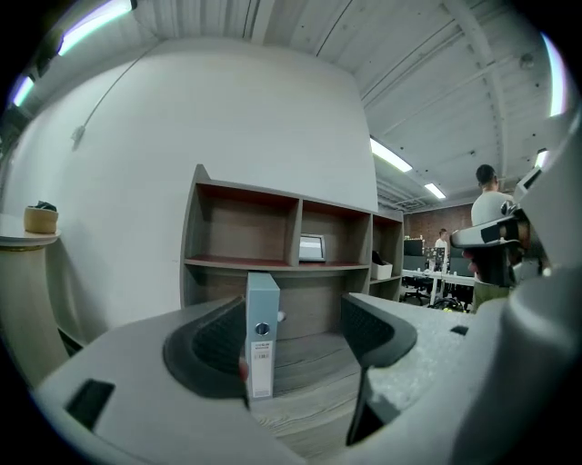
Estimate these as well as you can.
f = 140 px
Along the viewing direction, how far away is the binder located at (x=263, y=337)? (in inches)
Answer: 8.7 in.
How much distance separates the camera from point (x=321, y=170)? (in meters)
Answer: 0.594 m.
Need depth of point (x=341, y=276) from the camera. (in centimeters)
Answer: 58.1 cm.
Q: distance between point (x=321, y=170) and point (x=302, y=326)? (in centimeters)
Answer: 69.4 cm.
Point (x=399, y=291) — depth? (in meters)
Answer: 0.537 m.
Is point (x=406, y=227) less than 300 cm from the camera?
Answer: No.
